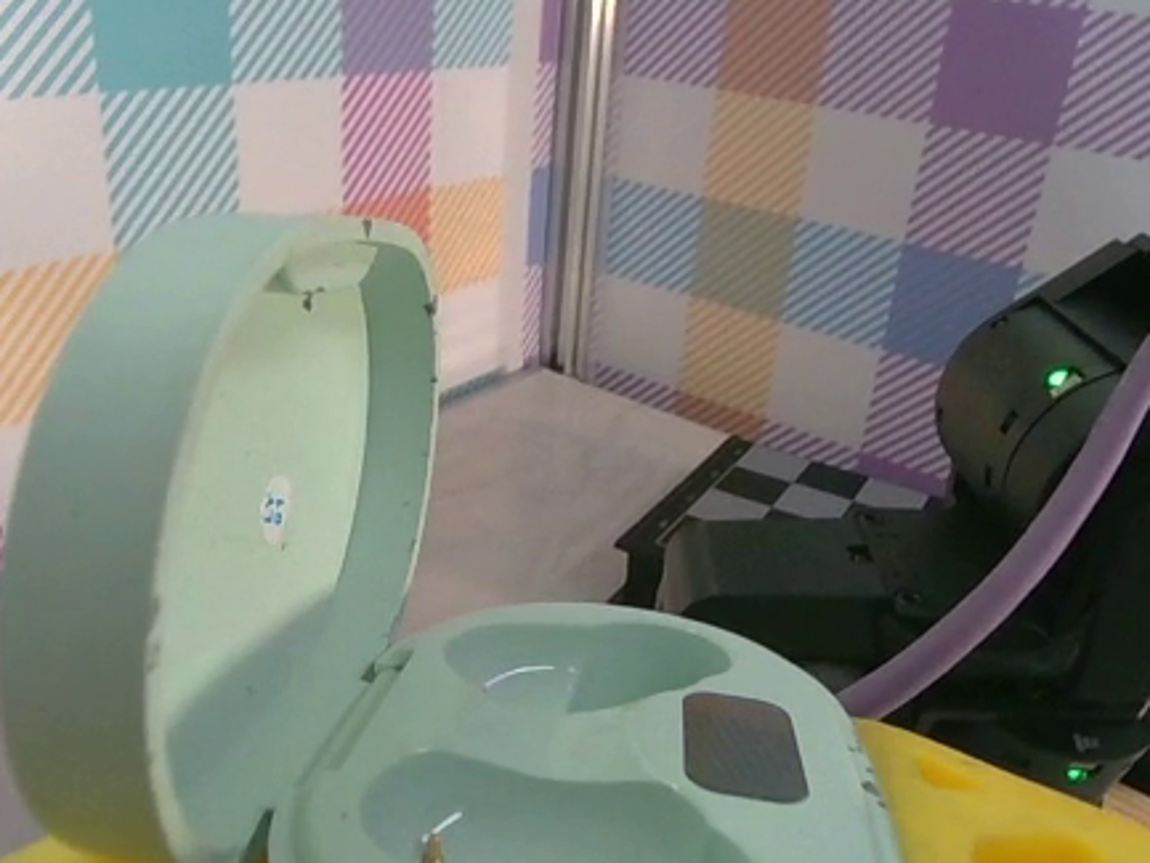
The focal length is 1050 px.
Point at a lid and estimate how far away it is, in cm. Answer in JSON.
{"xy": [232, 431], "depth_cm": 8.0}
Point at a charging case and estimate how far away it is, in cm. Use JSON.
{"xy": [532, 816], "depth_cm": 6.9}
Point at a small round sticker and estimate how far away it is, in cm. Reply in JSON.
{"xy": [277, 492], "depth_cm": 8.8}
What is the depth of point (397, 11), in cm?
72.2
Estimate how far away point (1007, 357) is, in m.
0.25
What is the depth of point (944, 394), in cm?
27.3
